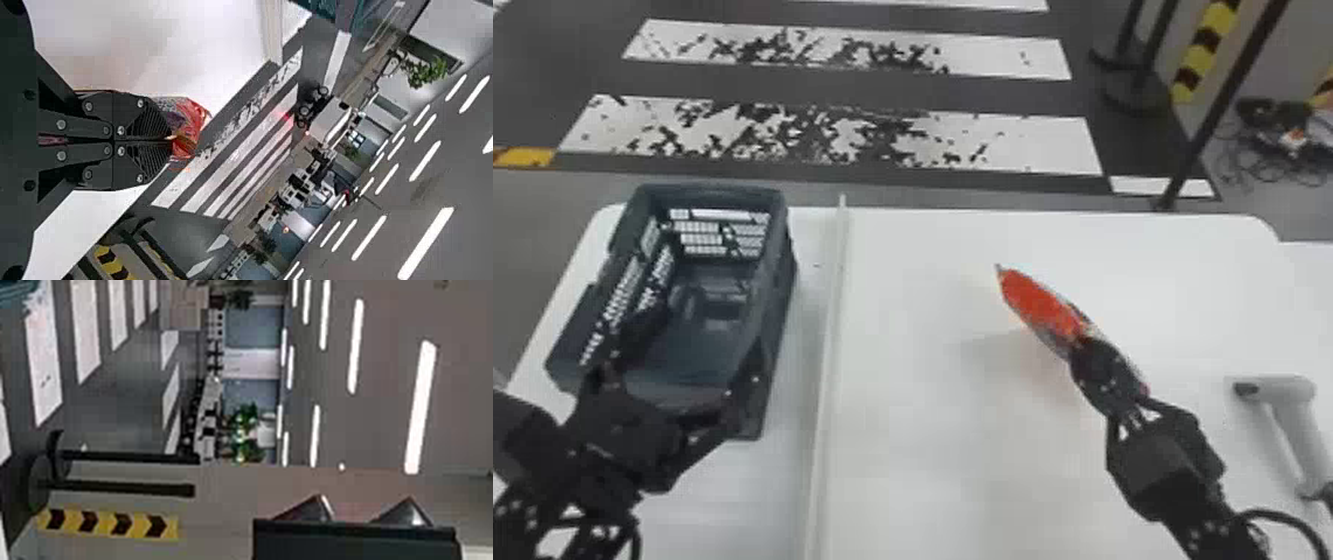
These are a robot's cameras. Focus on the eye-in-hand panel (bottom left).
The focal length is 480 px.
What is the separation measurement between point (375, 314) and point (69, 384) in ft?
12.799

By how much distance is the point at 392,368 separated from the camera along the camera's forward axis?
5158 millimetres

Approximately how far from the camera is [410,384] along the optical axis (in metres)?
4.660

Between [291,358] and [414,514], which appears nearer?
[414,514]

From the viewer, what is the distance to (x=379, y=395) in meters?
5.592

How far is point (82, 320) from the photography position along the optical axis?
10.446 feet

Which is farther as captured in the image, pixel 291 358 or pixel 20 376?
pixel 291 358

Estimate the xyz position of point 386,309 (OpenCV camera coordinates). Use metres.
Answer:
(1.466, -1.194, 5.365)

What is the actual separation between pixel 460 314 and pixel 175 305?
4020mm

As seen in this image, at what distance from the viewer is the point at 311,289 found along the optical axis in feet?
33.003

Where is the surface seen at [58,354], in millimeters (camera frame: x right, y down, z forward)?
(-1146, -399, 2750)

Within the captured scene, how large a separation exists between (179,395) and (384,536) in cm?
739.8

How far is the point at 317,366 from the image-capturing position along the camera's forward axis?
29.947 ft

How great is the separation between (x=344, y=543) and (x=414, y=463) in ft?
9.419

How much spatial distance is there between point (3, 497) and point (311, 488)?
5.834 ft

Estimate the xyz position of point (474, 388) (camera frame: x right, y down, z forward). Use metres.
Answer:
(1.496, -0.220, 3.500)

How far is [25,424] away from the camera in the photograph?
2.361m

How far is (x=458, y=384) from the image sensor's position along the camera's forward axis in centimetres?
373.3

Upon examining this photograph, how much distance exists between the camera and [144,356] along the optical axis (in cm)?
551.8

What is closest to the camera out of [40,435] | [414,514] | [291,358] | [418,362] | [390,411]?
[414,514]

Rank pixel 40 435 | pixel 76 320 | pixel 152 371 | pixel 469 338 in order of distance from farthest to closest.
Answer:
pixel 152 371
pixel 469 338
pixel 76 320
pixel 40 435

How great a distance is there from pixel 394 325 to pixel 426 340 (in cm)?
81.8

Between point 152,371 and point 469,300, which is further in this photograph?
point 152,371
